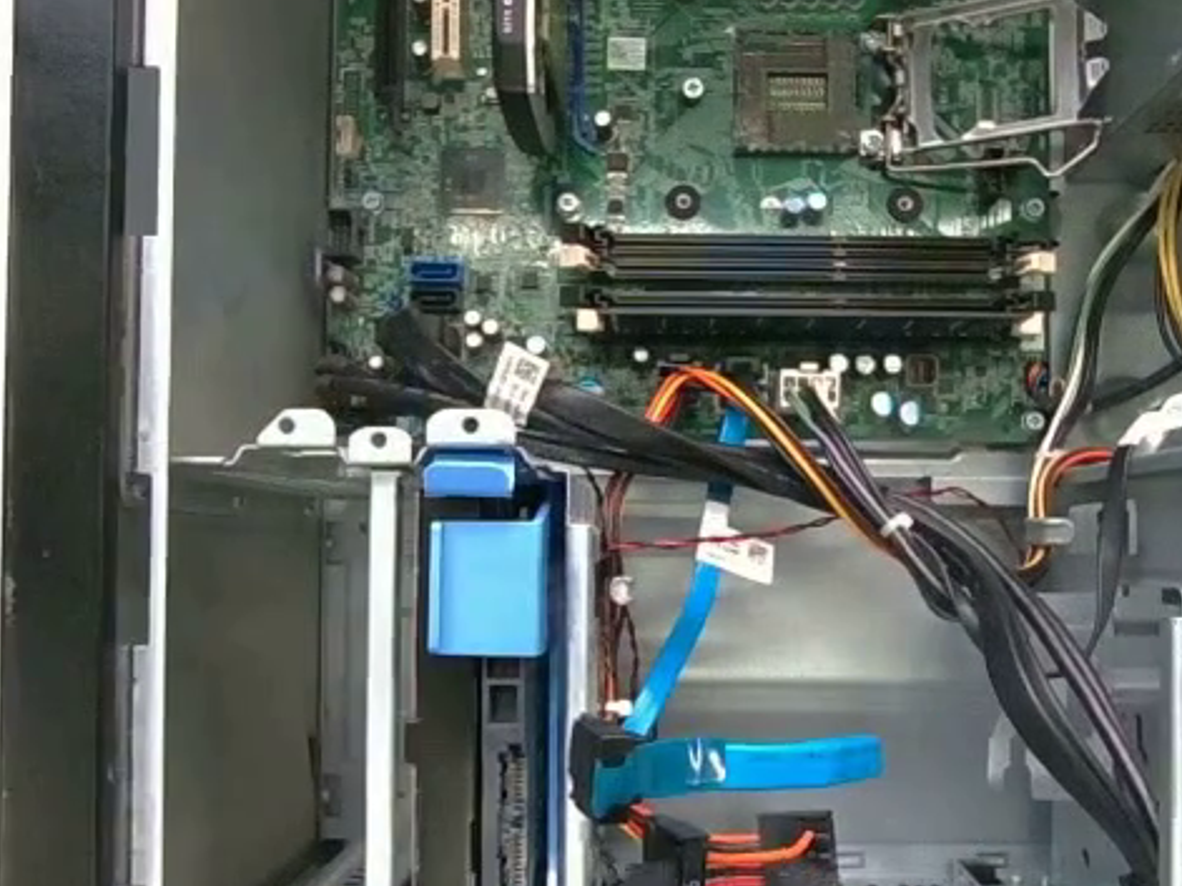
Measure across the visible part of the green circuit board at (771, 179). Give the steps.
Real size ≈ 23.9 cm
Edge pixels: (332, 179), (1042, 179)
Size in the image = 1042 - 332 = 710 px
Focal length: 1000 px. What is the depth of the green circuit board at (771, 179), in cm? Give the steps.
Depth = focal length × real size / size in the image = 1000 × 23.9 / 710 = 33.7 cm
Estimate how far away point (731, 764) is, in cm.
16.5
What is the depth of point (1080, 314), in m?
0.33
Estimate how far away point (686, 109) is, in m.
0.34
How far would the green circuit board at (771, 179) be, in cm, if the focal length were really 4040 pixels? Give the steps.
Depth = focal length × real size / size in the image = 4040 × 23.9 / 710 = 136.0 cm
